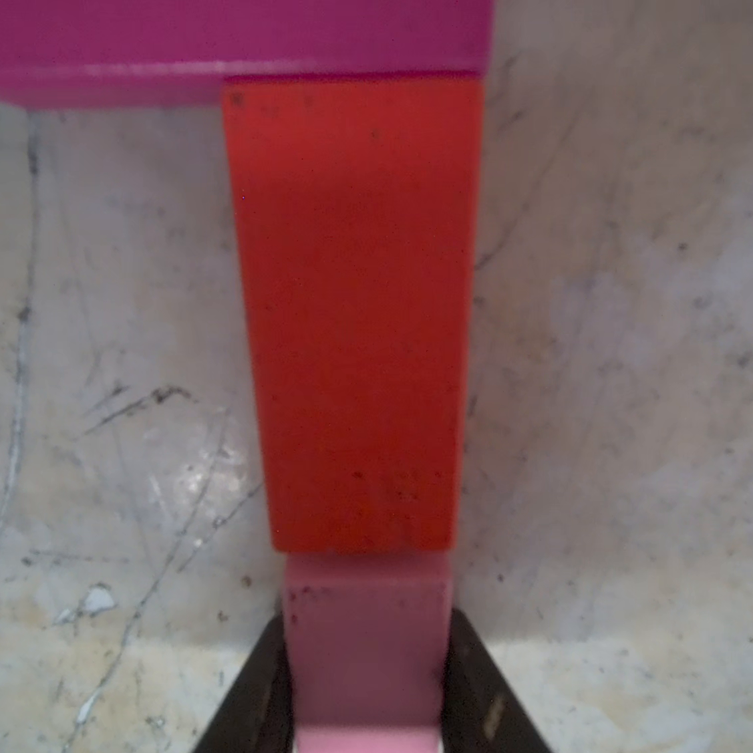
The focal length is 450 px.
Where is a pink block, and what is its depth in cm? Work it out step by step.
Location: (367, 608)
Opposite edges: (292, 677), (442, 677)
Size in pixels = 442 − 292 = 150 px
Physical size ≈ 2.8 cm
Distance from the camera = focal length × physical size / size in pixels = 450 × 2.8 / 150 = 8.4 cm
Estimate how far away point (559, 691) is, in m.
0.105
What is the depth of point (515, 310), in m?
0.076
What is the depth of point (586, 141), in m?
0.067
